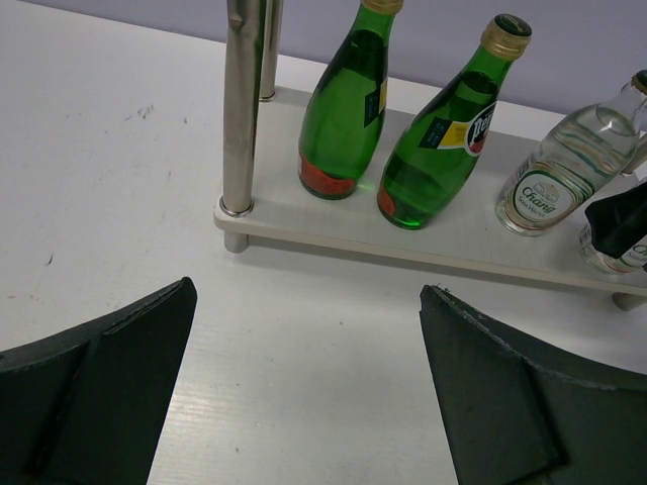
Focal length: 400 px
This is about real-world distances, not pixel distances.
Give an estimate of the distance between pixel (506,371) and pixel (585,316). A rough figure will do. Spell it out.
Answer:
four hundred fifty-seven millimetres
Which one is farther, camera-wise: pixel (603,245) or pixel (585,316)?
Answer:
pixel (585,316)
Compute the depth of pixel (598,70) in camera coordinates. A rough figure will do. Spell it out.
Answer:
six hundred three millimetres
Depth reading at pixel (62,137)? A rough figure will do. Spell it out.
Answer:
four hundred thirty-six millimetres
From the camera, how far is pixel (205,66)? A rough figure will do. Spell it out.
Answer:
five hundred forty-seven millimetres
